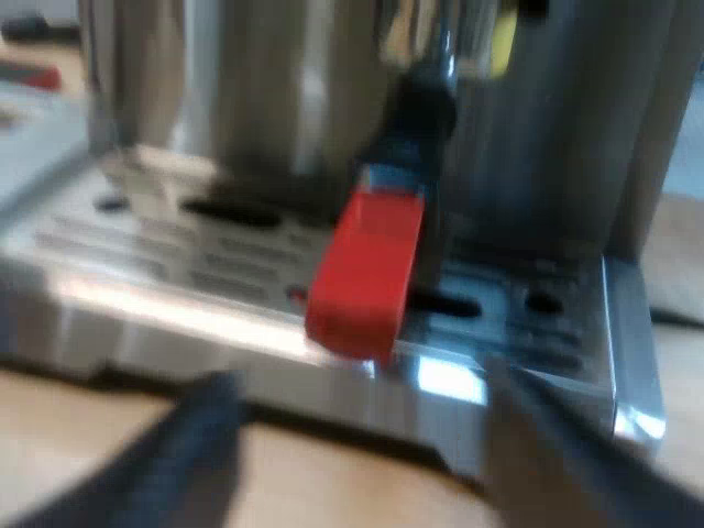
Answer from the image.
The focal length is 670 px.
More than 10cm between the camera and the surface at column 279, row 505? yes
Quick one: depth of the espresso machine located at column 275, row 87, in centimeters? approx. 34.7cm
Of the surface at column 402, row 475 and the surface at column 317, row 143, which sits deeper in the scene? the surface at column 317, row 143
